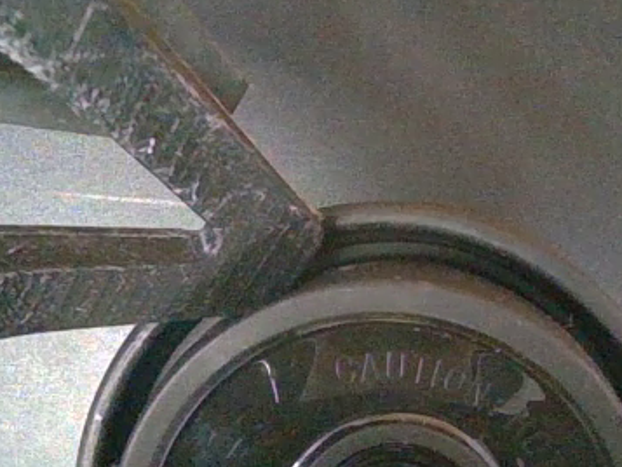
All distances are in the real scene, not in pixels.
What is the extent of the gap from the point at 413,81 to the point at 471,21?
0.080ft

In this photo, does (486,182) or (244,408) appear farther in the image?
(486,182)

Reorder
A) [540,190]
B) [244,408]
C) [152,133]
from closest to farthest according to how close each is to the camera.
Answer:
1. [152,133]
2. [244,408]
3. [540,190]

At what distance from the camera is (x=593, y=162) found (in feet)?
0.653

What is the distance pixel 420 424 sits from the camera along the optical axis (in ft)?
0.300

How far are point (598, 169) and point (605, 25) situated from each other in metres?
0.043

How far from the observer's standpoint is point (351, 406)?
0.093m

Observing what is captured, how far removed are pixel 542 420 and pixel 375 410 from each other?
0.023 metres

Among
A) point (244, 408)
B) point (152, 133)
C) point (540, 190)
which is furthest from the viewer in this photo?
point (540, 190)

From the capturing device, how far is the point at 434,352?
9.2 centimetres

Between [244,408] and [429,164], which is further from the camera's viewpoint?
[429,164]

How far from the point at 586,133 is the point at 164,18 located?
0.426 ft

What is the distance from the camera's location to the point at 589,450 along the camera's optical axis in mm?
89

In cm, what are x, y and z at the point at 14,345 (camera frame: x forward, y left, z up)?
(21.0, 8.9, -3.4)

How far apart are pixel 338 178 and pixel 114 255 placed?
0.127 metres

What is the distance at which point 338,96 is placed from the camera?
0.204 meters

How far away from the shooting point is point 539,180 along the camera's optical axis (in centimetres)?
20.0

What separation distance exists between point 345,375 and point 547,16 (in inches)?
5.94

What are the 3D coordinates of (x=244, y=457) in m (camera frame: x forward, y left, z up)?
(0.095, 0.009, -0.032)

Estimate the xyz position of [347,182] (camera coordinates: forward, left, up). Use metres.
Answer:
(0.204, -0.011, 0.015)

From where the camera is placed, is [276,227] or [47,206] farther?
[47,206]

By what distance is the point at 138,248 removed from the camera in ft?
0.278

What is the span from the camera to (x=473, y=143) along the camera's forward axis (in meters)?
0.202
